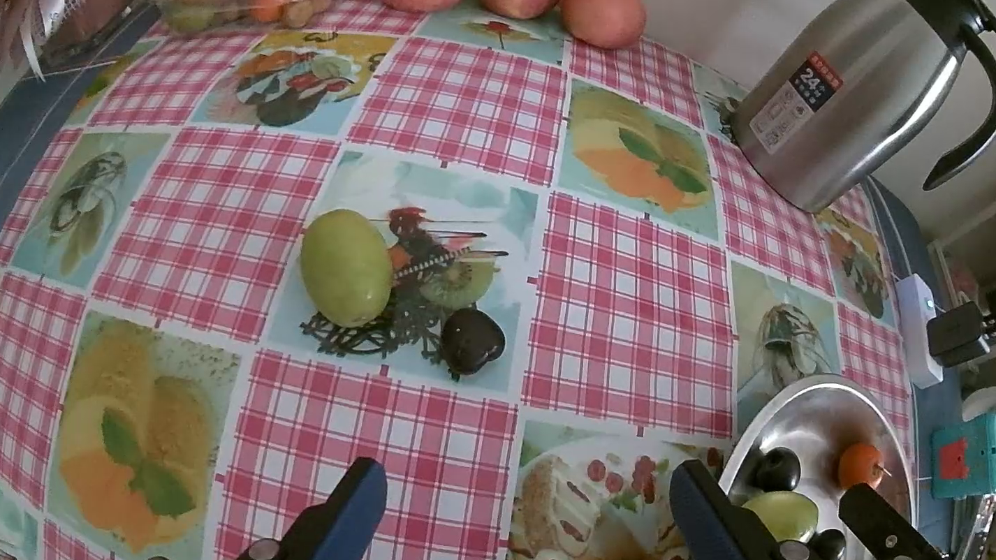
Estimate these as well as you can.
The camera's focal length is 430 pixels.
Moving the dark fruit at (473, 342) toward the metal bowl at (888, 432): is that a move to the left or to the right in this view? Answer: right
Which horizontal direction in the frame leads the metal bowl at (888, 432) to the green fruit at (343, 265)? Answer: left
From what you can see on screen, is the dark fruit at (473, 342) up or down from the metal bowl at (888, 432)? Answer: up
